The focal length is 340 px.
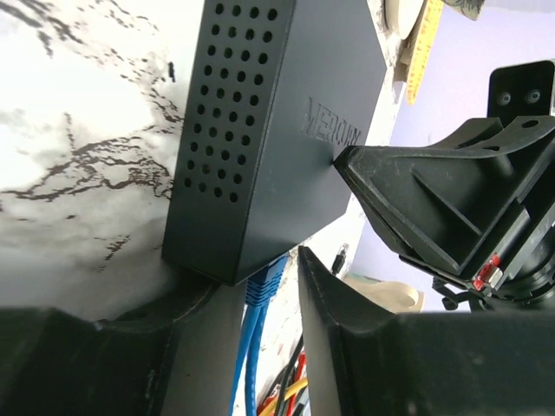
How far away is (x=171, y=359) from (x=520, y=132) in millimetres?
200

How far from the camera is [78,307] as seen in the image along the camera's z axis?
77 millimetres

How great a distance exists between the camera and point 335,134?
141 mm

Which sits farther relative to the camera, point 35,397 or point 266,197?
point 266,197

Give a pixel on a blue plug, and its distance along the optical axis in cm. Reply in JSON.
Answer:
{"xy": [264, 282], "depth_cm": 14.6}

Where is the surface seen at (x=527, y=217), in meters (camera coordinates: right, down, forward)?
(0.126, 0.003, 0.171)

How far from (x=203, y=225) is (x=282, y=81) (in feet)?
0.141

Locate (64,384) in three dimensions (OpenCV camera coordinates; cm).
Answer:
(-2.5, 2.0, 3.9)

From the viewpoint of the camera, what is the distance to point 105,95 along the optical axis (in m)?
0.068

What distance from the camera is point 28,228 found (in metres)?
0.061

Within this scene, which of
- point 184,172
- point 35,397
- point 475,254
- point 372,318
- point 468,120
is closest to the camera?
point 35,397

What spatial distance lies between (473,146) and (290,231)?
0.124 m

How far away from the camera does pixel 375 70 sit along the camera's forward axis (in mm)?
175

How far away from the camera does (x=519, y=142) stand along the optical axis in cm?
17.1

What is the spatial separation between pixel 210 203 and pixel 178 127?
2.2cm

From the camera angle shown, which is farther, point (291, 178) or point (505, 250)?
point (505, 250)

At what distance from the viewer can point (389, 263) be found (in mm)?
686

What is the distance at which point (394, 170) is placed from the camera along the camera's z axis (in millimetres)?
158
